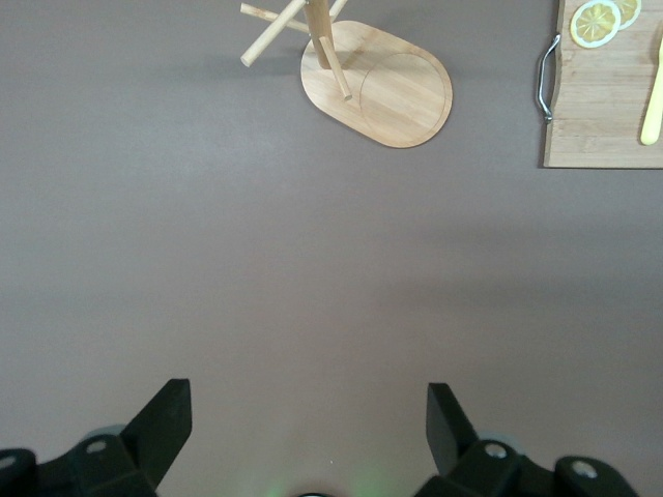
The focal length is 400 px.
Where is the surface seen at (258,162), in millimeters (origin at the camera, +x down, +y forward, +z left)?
(-134, 590, 112)

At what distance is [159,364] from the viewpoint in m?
0.653

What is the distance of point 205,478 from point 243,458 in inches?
3.19

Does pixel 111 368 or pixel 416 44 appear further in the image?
pixel 111 368

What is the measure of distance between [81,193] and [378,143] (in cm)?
45.5

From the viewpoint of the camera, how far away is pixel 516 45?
0.550 m

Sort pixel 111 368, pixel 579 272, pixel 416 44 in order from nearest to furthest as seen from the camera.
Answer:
1. pixel 416 44
2. pixel 579 272
3. pixel 111 368

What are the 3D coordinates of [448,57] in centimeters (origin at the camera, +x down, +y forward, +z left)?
(-27.2, 55.6, -15.8)

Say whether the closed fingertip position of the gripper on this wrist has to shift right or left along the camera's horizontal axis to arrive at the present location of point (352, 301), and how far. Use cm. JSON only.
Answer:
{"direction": "right", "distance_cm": 3.8}

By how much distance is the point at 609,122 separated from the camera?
54.9 cm

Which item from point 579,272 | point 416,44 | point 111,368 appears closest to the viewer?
point 416,44

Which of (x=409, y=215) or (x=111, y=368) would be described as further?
(x=111, y=368)

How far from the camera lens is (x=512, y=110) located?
0.565 metres

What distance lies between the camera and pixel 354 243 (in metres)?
0.607

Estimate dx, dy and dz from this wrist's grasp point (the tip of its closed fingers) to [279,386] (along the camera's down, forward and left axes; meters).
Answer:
(0.156, 0.488, 0.080)

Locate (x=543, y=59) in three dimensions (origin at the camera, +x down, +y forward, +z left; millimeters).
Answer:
(-267, 549, -288)

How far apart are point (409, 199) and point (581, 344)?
0.355m

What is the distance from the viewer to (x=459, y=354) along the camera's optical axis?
0.632m

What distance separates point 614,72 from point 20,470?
0.699m

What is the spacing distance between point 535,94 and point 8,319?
0.881 meters

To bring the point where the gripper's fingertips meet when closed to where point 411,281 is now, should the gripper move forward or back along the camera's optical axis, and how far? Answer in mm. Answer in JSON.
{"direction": "forward", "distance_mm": 450}

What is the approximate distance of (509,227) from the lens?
0.594 m

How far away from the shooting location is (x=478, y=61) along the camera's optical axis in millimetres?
555

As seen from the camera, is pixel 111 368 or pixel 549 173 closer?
pixel 549 173

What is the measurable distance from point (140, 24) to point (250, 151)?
0.761 feet

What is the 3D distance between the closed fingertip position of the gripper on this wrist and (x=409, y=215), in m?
0.464

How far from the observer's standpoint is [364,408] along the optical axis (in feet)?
2.146
